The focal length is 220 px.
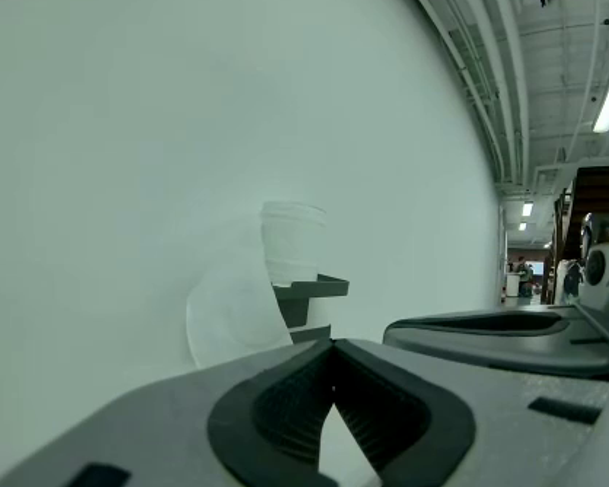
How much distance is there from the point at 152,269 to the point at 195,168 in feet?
0.450

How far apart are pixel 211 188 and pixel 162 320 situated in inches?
7.08

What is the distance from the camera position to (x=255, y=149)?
319 millimetres

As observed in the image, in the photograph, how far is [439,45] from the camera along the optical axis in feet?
3.342

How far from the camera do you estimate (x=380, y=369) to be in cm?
7.4

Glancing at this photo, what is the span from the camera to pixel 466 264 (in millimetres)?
1236

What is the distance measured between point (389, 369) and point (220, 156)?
310 mm

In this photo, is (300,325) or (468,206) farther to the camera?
(468,206)

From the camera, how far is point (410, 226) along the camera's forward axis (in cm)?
65.1

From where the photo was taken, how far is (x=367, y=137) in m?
0.499

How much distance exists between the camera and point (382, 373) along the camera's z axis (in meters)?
0.071

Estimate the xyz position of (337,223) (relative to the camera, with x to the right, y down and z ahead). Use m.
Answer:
(0.066, -0.040, 0.439)

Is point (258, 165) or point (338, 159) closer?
point (258, 165)

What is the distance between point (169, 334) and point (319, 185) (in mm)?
339

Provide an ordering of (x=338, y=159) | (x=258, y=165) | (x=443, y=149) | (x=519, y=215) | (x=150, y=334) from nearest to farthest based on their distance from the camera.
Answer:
(x=150, y=334) < (x=258, y=165) < (x=338, y=159) < (x=443, y=149) < (x=519, y=215)

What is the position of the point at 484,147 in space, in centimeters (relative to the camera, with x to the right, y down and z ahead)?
(198.8, -106.4, 185.5)

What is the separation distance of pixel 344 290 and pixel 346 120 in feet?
1.223

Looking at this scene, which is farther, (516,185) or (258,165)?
(516,185)

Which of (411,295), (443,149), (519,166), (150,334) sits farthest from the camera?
(519,166)

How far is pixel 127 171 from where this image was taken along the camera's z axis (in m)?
0.216

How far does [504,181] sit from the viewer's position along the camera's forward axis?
254.1 centimetres

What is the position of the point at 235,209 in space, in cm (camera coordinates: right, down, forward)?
(-9.8, -4.8, 30.5)

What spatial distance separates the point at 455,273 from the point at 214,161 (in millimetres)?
1242
